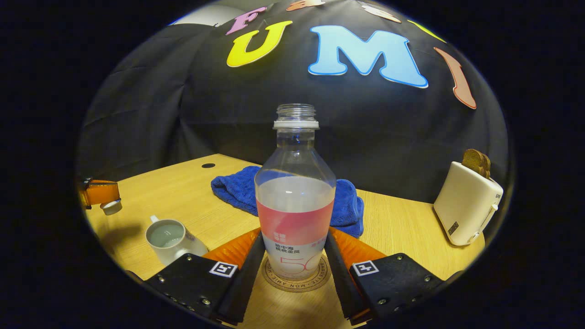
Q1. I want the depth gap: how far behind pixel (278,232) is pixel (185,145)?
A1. around 0.783 m

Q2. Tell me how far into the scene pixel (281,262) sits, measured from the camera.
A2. around 0.101 m

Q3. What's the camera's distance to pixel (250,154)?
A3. around 0.570 m

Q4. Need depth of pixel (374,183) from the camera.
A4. around 0.377 m

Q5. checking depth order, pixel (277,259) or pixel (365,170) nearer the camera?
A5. pixel (277,259)

